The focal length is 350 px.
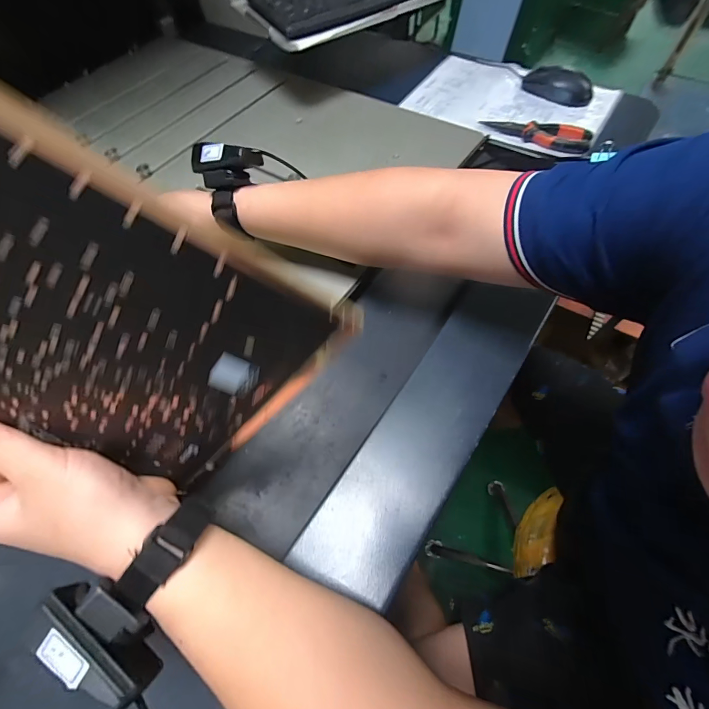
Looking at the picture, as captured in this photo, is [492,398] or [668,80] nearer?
[492,398]

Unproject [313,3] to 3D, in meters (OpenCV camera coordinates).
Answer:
(-0.060, -0.512, 0.516)

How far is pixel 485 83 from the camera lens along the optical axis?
606 mm

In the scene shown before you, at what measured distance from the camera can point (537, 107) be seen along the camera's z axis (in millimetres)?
568

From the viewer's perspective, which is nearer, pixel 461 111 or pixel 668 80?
pixel 461 111

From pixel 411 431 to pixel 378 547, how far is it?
4.05 inches

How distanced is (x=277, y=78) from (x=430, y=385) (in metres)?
0.652

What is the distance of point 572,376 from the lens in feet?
2.132

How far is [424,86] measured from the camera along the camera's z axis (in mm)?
611

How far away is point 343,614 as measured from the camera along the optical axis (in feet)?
0.762

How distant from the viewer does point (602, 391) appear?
59.5cm

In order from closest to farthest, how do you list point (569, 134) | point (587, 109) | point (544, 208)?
1. point (544, 208)
2. point (569, 134)
3. point (587, 109)

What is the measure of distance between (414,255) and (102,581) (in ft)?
1.046

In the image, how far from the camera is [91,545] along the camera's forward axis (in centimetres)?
19.5

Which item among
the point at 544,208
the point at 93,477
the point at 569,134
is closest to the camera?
the point at 93,477

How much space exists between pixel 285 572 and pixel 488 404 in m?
0.226

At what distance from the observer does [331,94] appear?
61.3 centimetres

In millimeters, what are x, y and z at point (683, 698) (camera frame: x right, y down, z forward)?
(162, 169, 174)

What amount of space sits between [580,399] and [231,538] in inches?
23.23

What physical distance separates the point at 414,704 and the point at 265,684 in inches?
3.34

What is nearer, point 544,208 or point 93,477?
point 93,477

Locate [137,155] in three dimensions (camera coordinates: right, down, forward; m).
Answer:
(-0.341, -0.313, 0.558)

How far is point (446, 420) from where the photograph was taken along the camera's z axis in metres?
0.340
